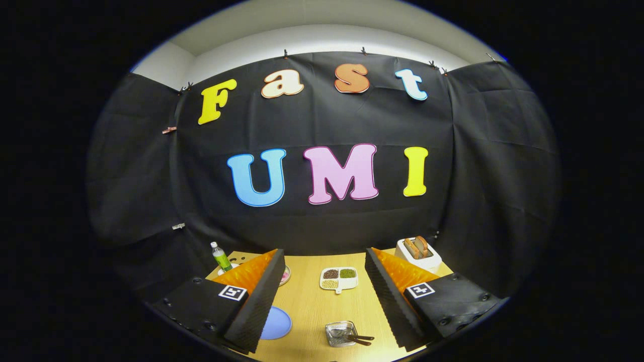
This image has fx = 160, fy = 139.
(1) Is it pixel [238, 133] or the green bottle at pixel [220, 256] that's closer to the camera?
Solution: The green bottle at pixel [220, 256]
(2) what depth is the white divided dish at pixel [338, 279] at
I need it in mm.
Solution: Approx. 587 millimetres
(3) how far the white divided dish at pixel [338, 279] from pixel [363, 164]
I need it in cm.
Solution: Approx. 60.9 centimetres
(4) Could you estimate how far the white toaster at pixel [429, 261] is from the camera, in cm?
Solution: Approx. 41.2 centimetres
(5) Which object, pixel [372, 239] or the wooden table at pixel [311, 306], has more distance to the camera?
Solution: Pixel [372, 239]
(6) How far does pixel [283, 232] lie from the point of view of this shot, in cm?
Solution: Approx. 83.2 centimetres
